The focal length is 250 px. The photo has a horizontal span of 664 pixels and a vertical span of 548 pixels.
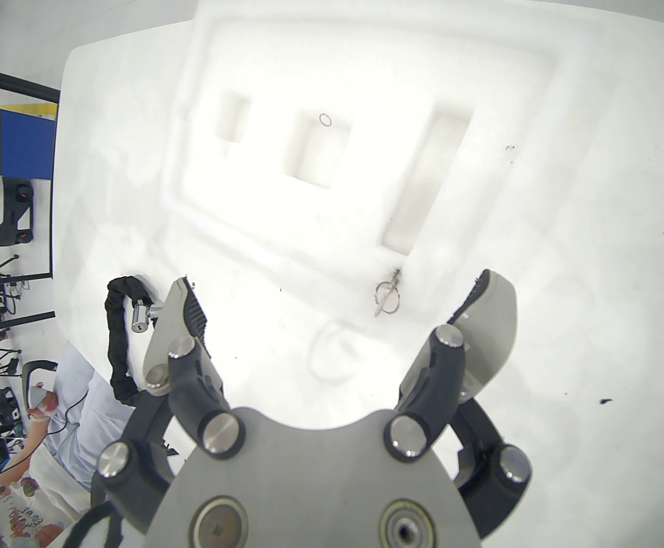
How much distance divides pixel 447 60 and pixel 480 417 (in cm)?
20.1

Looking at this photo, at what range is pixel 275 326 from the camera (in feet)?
0.885

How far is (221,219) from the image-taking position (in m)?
0.242

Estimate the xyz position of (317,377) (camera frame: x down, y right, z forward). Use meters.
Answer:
(0.118, -0.009, 0.254)

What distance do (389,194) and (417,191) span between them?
0.76 inches

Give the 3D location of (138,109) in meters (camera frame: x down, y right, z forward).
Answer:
(-0.215, -0.263, 0.328)

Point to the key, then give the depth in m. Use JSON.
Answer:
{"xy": [386, 297], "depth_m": 0.186}

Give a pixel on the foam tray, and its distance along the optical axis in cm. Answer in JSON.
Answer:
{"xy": [364, 77], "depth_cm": 17.6}

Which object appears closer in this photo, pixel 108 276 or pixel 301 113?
pixel 301 113

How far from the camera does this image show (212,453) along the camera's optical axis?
0.053 m

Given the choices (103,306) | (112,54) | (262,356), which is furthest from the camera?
(103,306)

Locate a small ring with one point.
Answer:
(326, 120)

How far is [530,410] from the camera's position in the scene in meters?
0.177

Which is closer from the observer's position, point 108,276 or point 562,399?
point 562,399

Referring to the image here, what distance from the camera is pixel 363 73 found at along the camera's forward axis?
0.575 feet

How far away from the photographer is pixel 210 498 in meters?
0.047

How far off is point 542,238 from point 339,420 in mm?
241

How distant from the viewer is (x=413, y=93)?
0.542 feet

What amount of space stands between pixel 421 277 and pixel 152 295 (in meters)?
0.376

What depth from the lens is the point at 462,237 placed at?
0.162 m
